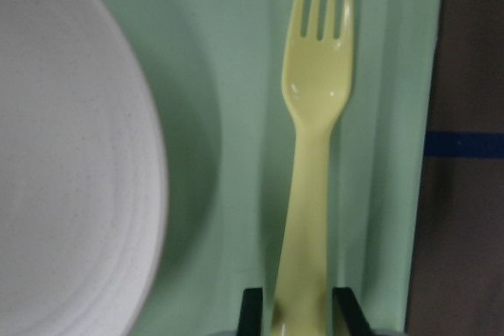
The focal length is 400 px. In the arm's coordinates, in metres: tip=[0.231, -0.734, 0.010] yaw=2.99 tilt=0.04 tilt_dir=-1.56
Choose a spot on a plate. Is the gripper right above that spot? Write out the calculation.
Plate: pixel (77, 201)
Where the gripper would land: (298, 313)
Offset right in the picture ≈ -0.085 m
Offset up in the picture ≈ 0.047 m
Picture right, in the arm's axes = (cos(yaw), sin(yaw)) = (cos(2.99), sin(2.99)) = (-0.989, 0.151)
Picture up, in the arm's axes = (-sin(yaw), cos(yaw)) = (-0.151, -0.989)
Move = offset right × picture right + offset up × picture up = -0.085 × (-0.989, 0.151) + 0.047 × (-0.151, -0.989) = (0.077, -0.059) m
Goal = tip + move = (0.231, -0.734) + (0.077, -0.059) = (0.308, -0.793) m
Distance to move = √(0.077² + (-0.059)²) = 0.097 m
Lined up (within 0.02 m)? 0.097 ≥ 0.02, so no
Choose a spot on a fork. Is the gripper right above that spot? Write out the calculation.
Fork: pixel (319, 56)
Where the gripper would land: (298, 313)
Offset right in the picture ≈ 0.011 m
Offset up in the picture ≈ 0.100 m
Picture right, in the arm's axes = (cos(yaw), sin(yaw)) = (cos(2.99), sin(2.99)) = (-0.989, 0.151)
Picture up, in the arm's axes = (-sin(yaw), cos(yaw)) = (-0.151, -0.989)
Move = offset right × picture right + offset up × picture up = 0.011 × (-0.989, 0.151) + 0.100 × (-0.151, -0.989) = (-0.026, -0.097) m
Goal = tip + move = (0.231, -0.734) + (-0.026, -0.097) = (0.205, -0.831) m
Distance to move = √((-0.026)² + (-0.097)²) = 0.100 m
Lined up (within 0.02 m)? 0.100 ≥ 0.02, so no
